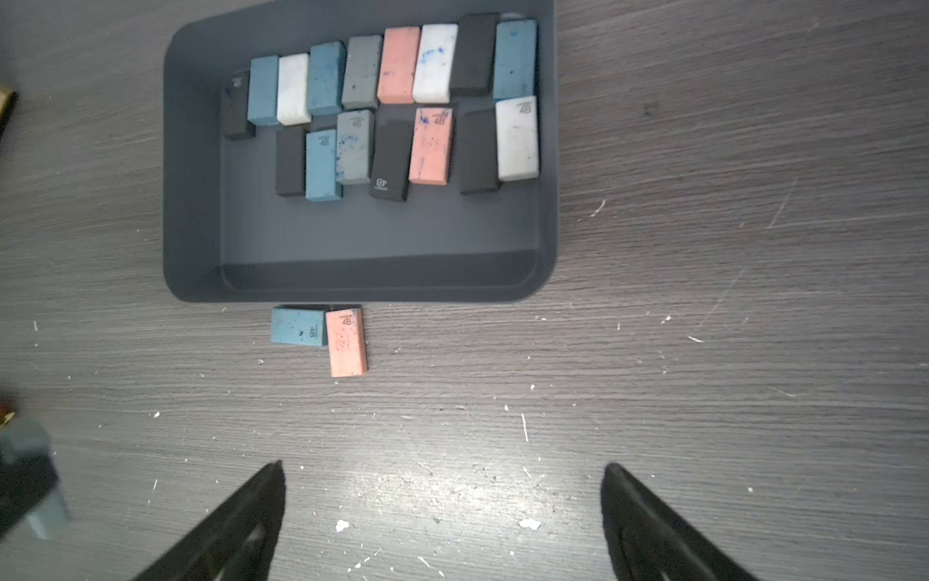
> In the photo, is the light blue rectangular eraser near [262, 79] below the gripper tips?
no
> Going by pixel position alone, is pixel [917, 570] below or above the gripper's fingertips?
below
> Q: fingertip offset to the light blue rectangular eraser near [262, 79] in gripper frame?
14.5 cm left, then 11.2 cm up, then 22.6 cm forward
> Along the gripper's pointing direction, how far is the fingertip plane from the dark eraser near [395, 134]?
18.1 cm
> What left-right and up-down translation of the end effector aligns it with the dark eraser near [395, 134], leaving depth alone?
4.0 cm left, then 7.9 cm up
